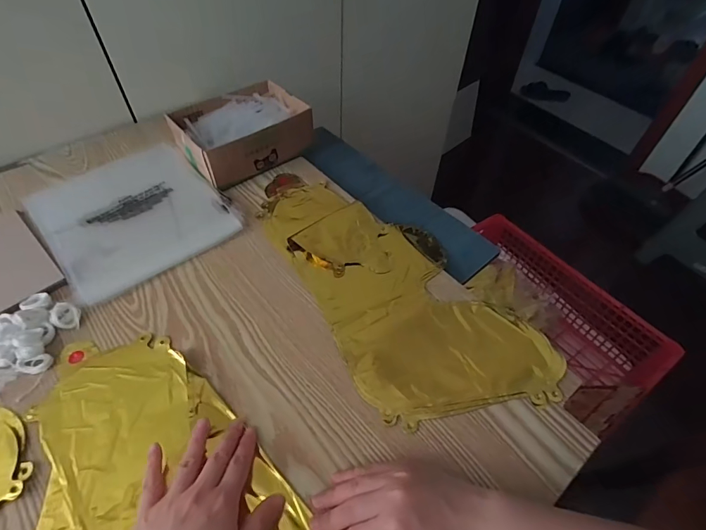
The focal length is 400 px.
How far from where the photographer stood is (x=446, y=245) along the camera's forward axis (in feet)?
1.838

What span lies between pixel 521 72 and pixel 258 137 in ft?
7.802

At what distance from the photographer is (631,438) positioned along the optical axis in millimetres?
892

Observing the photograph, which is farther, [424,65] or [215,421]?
[424,65]

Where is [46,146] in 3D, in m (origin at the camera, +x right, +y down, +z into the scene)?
(-0.495, -0.192, 0.648)

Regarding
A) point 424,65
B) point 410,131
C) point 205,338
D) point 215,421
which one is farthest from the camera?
point 410,131

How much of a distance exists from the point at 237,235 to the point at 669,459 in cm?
99.4

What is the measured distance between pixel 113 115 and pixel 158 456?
593 millimetres

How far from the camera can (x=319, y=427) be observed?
38.7 cm

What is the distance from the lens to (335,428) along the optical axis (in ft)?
1.270

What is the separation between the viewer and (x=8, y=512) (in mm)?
333

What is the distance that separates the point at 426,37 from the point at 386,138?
42.5cm

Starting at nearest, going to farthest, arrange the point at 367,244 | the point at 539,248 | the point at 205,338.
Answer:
1. the point at 205,338
2. the point at 367,244
3. the point at 539,248

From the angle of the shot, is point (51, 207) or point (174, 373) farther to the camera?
point (51, 207)

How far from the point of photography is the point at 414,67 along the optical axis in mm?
1464

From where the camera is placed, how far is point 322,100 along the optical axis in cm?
100.9

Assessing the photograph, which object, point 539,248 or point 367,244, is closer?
point 367,244

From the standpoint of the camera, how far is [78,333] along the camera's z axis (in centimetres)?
44.1

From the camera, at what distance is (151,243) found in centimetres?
52.4

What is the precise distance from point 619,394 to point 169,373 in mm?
740

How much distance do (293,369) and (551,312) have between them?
733 mm

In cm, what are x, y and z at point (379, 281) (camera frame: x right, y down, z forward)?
(3.3, 2.1, 49.5)

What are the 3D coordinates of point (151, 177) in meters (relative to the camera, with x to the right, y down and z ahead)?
(-0.307, -0.134, 0.612)
